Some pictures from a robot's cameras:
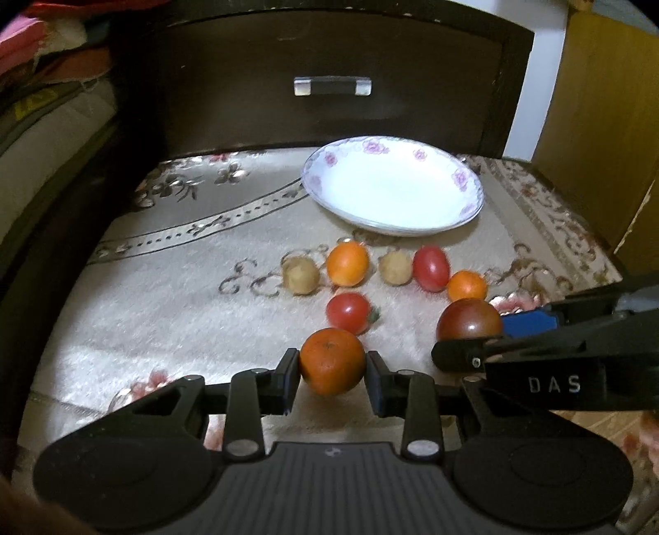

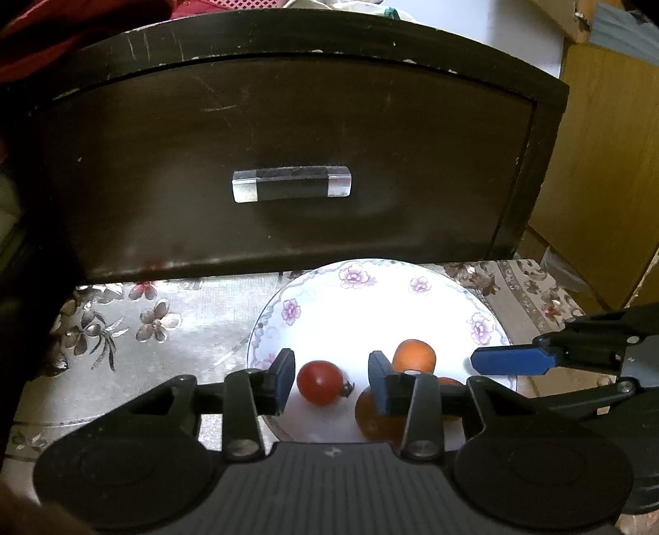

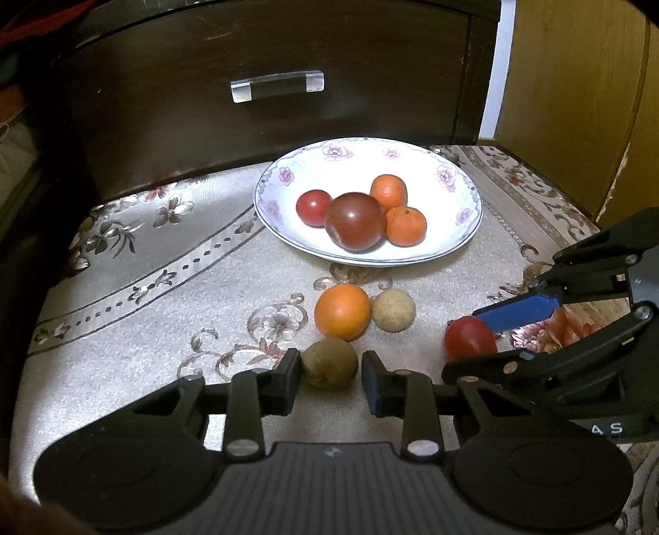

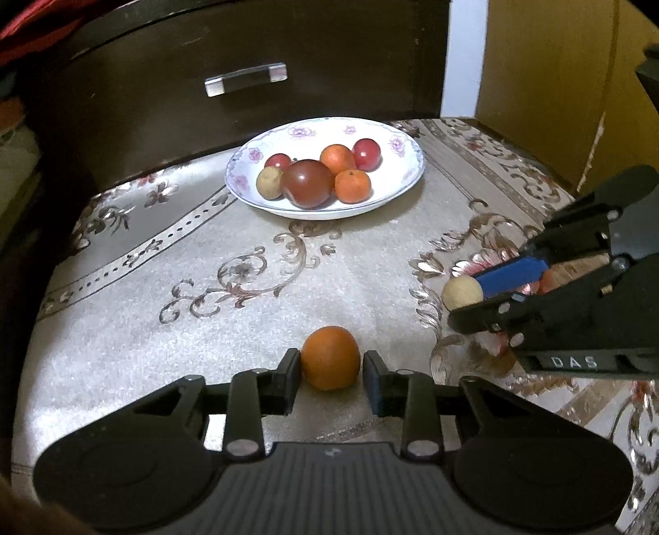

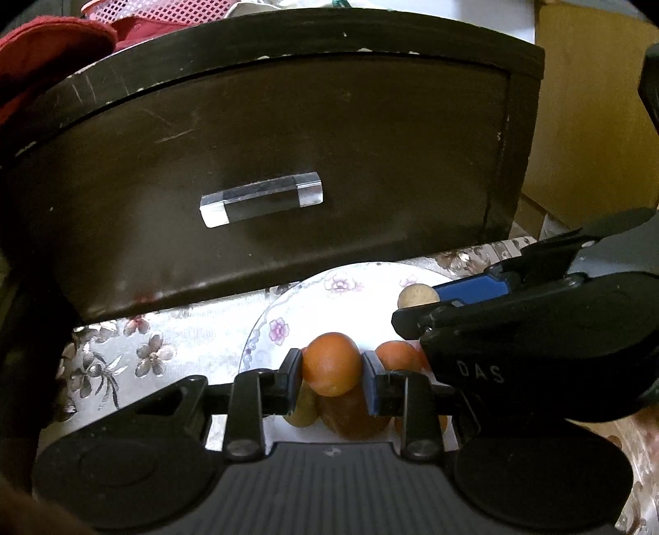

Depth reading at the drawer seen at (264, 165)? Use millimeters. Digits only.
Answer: 210
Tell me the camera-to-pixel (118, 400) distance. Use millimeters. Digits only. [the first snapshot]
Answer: 155
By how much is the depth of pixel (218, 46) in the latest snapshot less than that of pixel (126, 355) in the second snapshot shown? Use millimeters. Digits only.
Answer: 65
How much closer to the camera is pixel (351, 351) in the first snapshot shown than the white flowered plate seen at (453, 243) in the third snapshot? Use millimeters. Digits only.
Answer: 54
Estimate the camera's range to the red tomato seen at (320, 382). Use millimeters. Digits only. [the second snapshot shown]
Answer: 175
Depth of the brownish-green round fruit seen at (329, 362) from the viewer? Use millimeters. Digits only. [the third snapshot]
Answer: 146
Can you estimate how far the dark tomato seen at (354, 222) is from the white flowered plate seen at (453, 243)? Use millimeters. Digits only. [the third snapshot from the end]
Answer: 69
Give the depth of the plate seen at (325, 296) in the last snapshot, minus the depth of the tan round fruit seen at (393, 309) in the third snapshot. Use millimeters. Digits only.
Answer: 72
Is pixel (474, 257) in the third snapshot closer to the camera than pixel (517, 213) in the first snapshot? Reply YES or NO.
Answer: YES
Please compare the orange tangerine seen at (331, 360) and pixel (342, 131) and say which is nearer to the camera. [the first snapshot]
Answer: orange tangerine seen at (331, 360)
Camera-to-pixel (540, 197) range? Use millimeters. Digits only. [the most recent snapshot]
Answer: 690
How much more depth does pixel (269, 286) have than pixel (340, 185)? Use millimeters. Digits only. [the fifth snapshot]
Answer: 51
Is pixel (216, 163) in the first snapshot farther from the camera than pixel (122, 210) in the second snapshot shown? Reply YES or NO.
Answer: YES
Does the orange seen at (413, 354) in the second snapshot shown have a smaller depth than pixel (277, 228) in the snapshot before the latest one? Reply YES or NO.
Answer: YES
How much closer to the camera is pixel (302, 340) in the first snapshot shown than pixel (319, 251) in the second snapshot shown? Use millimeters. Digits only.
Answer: 86
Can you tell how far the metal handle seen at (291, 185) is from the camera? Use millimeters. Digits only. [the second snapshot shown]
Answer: 220
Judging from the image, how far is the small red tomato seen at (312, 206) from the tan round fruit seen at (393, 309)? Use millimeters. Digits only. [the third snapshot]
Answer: 100
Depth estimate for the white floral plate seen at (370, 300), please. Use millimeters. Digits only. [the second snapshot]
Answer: 254
